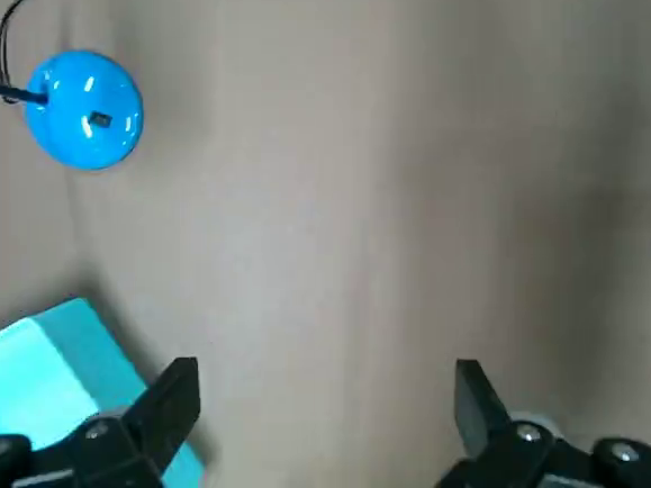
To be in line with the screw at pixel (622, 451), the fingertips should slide 6 centimetres to the right.
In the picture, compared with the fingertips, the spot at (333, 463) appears lower.
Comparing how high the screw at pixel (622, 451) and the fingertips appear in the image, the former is lower.
